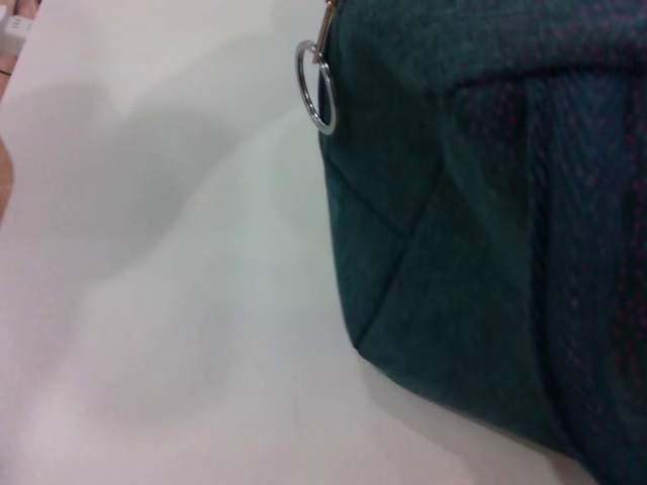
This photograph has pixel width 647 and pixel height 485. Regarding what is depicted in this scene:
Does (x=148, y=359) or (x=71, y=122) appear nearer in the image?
(x=148, y=359)

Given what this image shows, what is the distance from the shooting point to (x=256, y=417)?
0.265 m

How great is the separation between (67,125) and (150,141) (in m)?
0.048

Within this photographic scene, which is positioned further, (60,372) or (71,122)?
(71,122)

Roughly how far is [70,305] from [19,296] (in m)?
0.025

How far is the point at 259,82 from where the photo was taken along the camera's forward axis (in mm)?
366

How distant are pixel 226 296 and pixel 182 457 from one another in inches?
2.94

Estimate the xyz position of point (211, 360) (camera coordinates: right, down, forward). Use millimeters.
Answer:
(-53, 52, 277)

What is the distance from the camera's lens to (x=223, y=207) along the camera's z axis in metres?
0.320

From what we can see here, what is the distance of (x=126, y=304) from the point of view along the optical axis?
289 mm

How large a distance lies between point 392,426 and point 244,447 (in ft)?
0.209

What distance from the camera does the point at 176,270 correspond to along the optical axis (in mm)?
300

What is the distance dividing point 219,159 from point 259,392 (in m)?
0.133

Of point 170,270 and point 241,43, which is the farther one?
point 241,43

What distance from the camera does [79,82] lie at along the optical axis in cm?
36.3

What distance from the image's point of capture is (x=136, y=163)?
33.3cm

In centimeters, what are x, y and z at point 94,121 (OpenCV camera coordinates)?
(-13.2, -6.9, 34.7)

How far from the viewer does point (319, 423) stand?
0.867 feet

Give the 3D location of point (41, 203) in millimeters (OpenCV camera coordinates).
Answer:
(-148, -21, 317)

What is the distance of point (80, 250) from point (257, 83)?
0.141 m

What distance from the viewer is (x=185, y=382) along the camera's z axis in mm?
271
